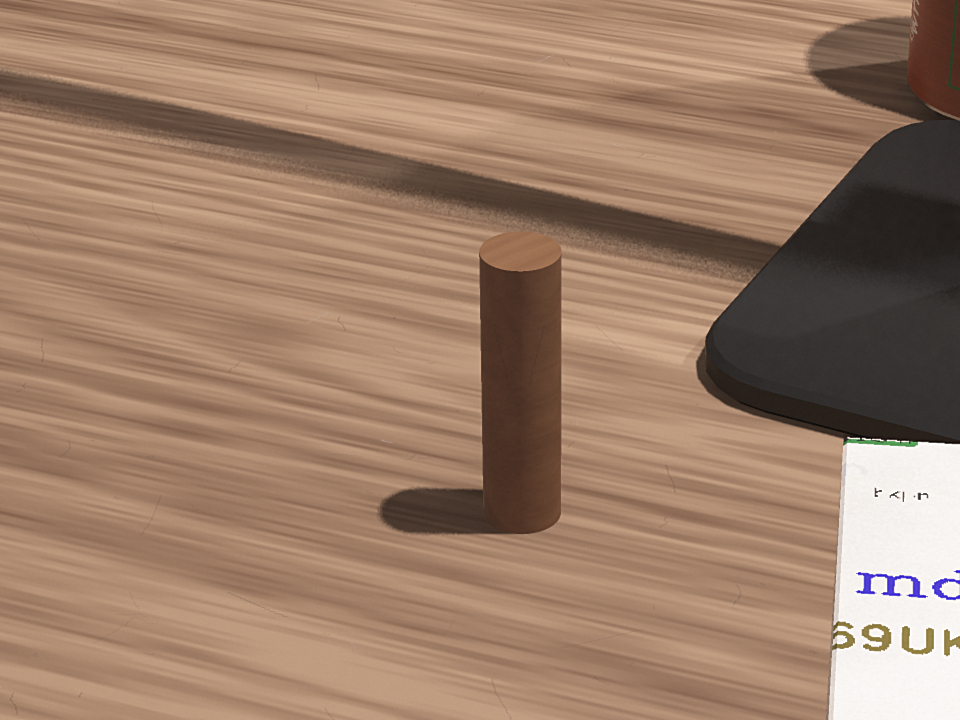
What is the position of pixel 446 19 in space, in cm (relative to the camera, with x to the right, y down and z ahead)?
(-1.1, -11.5, 93.8)

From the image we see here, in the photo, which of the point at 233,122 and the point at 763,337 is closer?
the point at 763,337

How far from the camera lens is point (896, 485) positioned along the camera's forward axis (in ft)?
1.74

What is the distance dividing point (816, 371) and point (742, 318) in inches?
1.27

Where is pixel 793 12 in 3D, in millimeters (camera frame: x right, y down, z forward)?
(106, -117, 938)

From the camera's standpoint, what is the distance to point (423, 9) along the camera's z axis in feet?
3.10

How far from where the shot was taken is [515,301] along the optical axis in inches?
25.33

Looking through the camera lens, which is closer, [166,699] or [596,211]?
[166,699]

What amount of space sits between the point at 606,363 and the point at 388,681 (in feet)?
0.48

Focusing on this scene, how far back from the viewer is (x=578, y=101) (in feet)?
2.89

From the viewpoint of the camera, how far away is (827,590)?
2.151 feet

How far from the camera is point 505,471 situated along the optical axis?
669 millimetres

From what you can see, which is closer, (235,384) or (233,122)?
(235,384)

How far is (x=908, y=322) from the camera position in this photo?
2.433ft

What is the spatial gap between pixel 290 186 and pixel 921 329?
0.20 metres

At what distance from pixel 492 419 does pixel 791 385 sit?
9.3cm

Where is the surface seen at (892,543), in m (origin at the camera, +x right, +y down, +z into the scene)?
(0.076, 0.034, 0.514)

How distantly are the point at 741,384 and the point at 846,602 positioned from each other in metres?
0.23

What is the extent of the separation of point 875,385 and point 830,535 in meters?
0.06

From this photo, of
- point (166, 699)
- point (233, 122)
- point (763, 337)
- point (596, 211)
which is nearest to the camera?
point (166, 699)

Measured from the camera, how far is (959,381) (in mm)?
716

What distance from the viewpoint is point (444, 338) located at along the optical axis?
757 millimetres

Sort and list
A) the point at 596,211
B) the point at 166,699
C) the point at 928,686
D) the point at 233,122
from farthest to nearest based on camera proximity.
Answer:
the point at 233,122 → the point at 596,211 → the point at 166,699 → the point at 928,686
